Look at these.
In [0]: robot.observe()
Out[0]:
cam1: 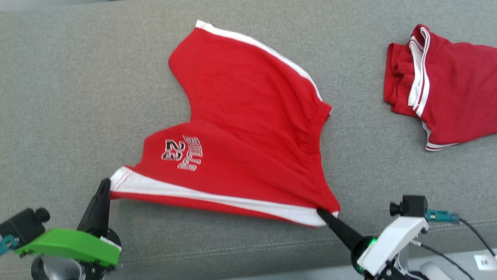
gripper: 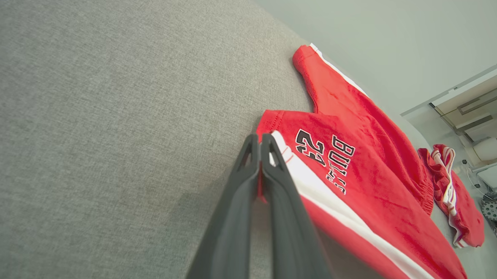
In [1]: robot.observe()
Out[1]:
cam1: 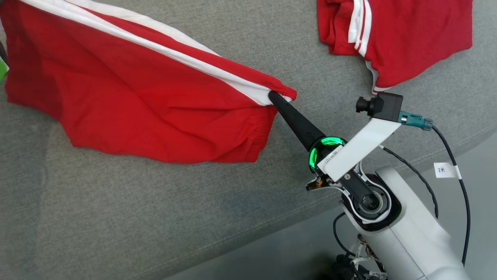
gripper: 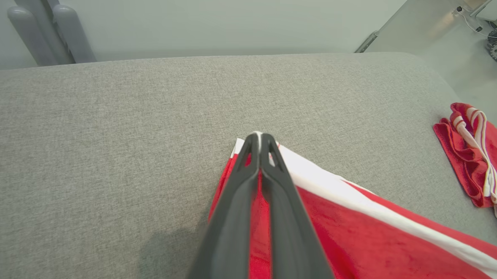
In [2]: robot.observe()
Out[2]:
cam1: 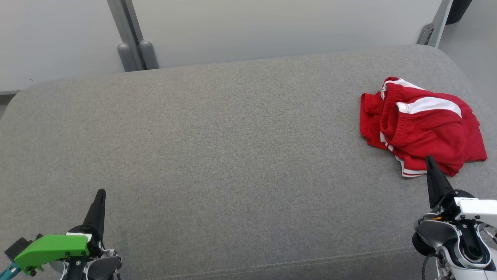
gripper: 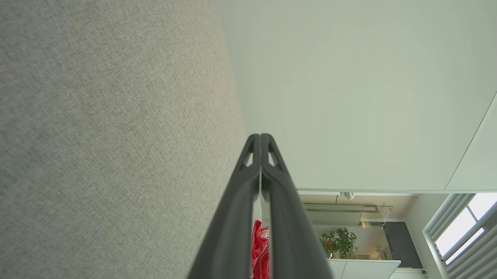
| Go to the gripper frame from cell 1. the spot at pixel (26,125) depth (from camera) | 15.8 centimetres |
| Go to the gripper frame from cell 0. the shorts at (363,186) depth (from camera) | 21.9 centimetres |
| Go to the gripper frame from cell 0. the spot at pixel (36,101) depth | 12.0 centimetres |
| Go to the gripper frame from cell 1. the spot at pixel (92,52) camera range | 42.3 centimetres |
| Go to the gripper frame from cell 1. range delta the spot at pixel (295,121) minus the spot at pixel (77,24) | -13.2 centimetres |
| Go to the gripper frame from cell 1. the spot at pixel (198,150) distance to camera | 18.5 centimetres |
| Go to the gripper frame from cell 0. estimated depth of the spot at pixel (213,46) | 21.3 centimetres |
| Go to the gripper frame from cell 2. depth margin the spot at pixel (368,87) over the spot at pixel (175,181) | 46.7 centimetres |
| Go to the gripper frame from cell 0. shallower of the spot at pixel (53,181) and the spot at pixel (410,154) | The spot at pixel (53,181) |
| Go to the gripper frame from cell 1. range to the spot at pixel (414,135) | 28.8 centimetres |
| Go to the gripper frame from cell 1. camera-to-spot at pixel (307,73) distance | 28.6 centimetres |
